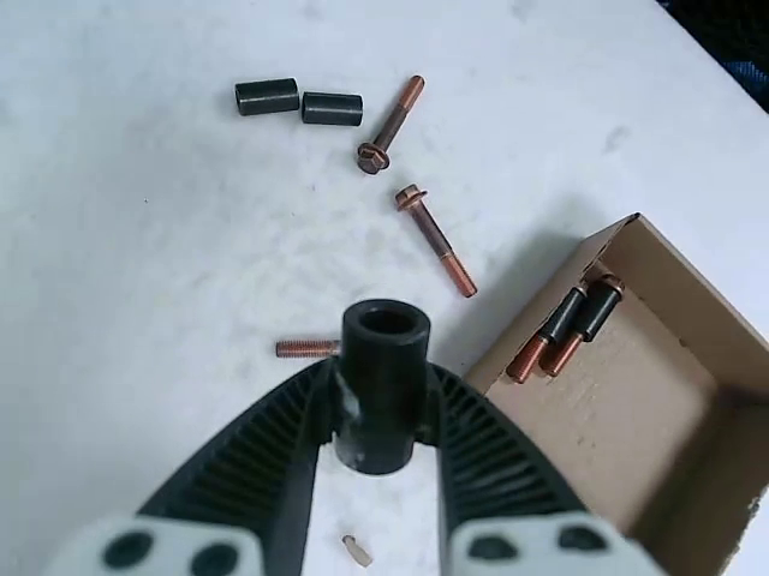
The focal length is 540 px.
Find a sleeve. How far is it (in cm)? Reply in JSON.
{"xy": [385, 342], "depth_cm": 11.1}
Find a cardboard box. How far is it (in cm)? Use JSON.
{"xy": [637, 420], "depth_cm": 32.9}
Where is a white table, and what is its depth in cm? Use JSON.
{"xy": [145, 240], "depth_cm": 28.2}
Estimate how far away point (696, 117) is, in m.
0.386
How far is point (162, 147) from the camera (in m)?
0.294
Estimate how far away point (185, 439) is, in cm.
26.8
